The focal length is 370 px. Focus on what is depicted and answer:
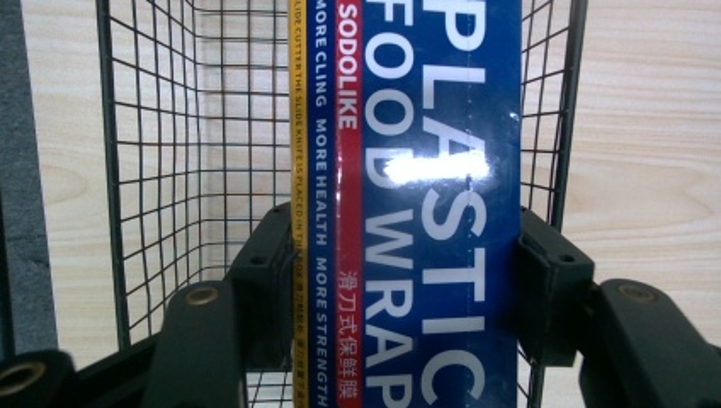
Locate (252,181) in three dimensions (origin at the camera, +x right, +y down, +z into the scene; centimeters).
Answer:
(-5.5, -1.2, 19.2)

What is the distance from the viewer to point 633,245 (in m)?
0.21

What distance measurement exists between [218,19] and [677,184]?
0.860 ft

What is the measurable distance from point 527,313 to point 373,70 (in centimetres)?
6.1

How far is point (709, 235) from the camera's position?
21.3 cm

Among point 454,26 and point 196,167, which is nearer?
point 454,26

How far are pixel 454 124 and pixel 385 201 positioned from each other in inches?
0.88

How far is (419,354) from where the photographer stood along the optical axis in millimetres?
78

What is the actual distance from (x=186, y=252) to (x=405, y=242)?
0.445 ft

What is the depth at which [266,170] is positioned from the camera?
192 mm

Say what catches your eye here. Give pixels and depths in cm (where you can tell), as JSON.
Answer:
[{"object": "wire basket", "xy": [162, 153]}, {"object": "plastic wrap box", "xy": [415, 204], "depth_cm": 7.8}]

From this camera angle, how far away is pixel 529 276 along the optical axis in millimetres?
77

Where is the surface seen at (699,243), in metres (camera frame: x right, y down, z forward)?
(0.199, 0.024, 0.213)

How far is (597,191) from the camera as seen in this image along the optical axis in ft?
0.67

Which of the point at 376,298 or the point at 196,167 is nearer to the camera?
the point at 376,298

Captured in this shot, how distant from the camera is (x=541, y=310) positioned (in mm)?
73

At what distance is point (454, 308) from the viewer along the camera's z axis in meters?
0.08

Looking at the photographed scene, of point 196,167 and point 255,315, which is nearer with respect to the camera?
point 255,315
